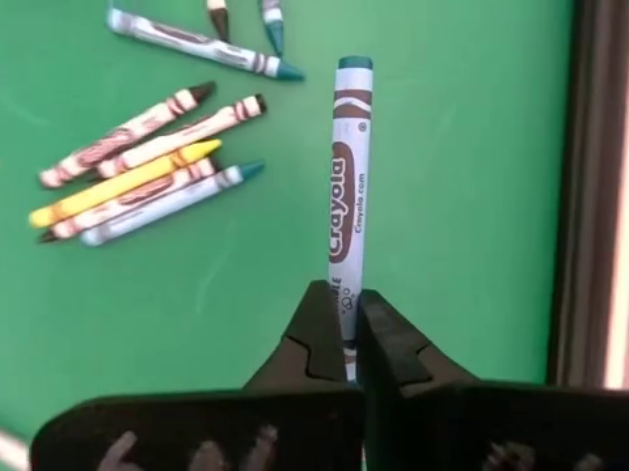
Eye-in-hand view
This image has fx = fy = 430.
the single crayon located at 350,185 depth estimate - 9.9 cm
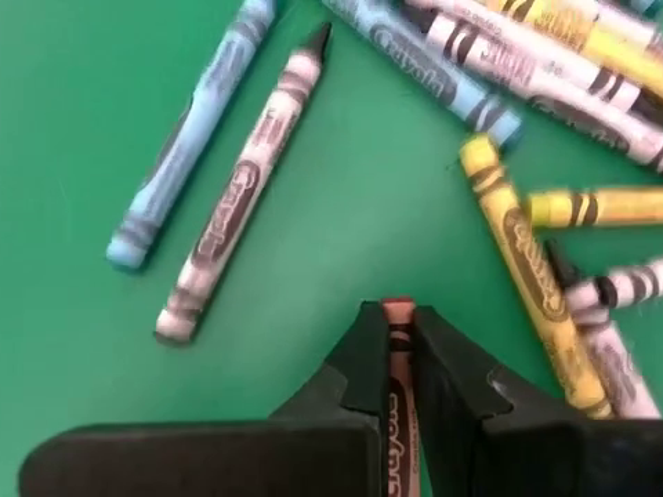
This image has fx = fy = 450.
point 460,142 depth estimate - 9.3 cm
